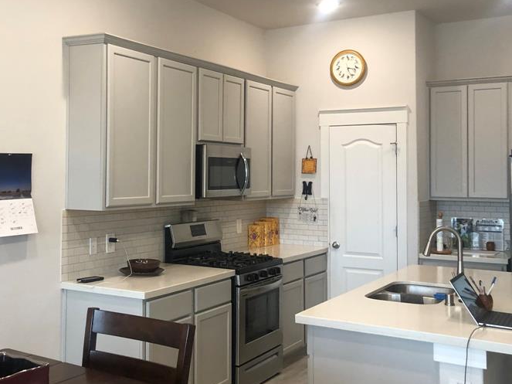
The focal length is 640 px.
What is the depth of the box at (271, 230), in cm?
627.4
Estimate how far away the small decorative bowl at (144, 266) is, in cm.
433.5
